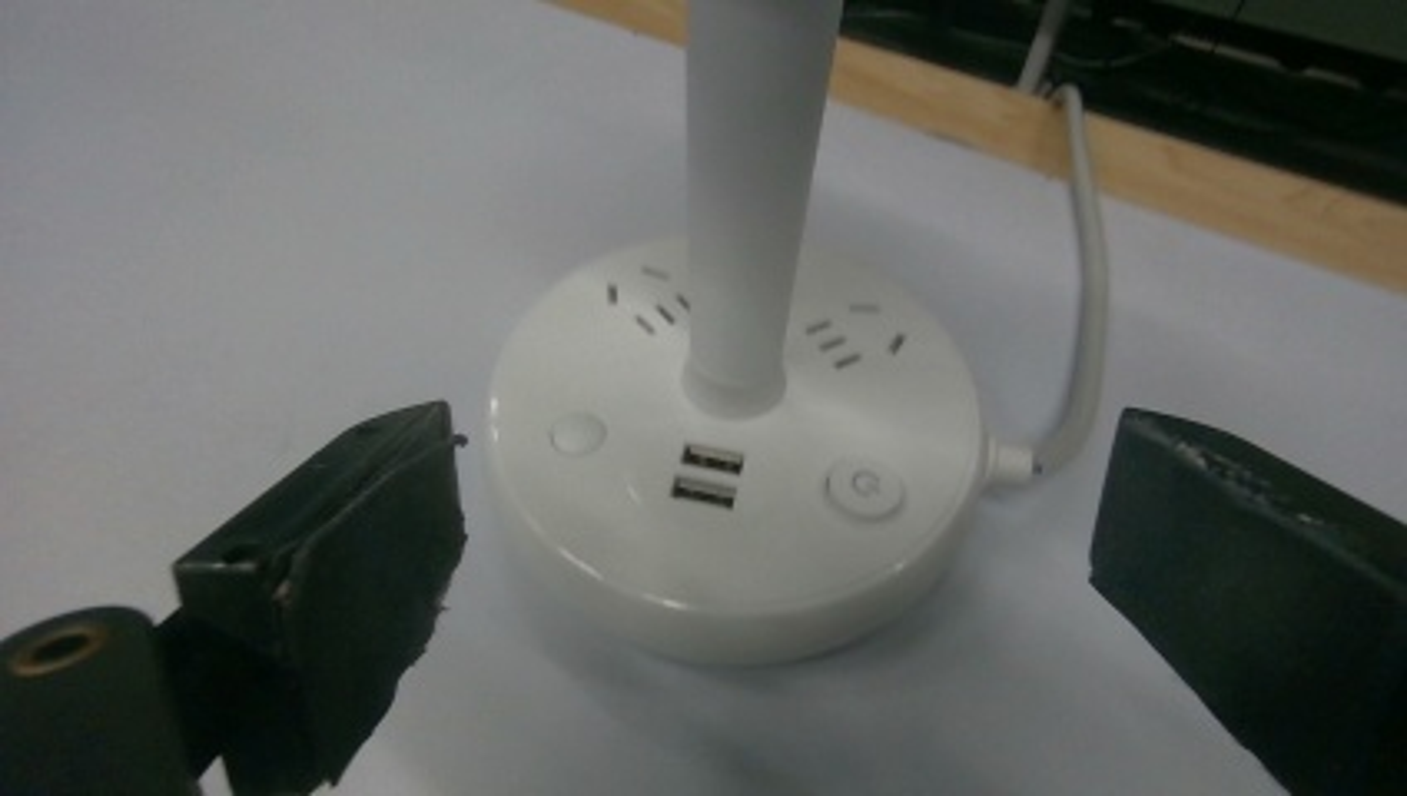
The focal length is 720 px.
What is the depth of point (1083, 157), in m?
0.279
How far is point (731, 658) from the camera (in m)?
0.145
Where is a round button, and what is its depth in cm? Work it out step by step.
Pixel: (861, 482)
Opposite edges: (827, 489), (904, 489)
Span in the image = 904 - 827 = 77 px
Real span ≈ 1.6 cm
Depth = focal length · real span / span in the image = 720 · 1.6 / 77 = 15.0 cm
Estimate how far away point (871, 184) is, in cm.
27.5
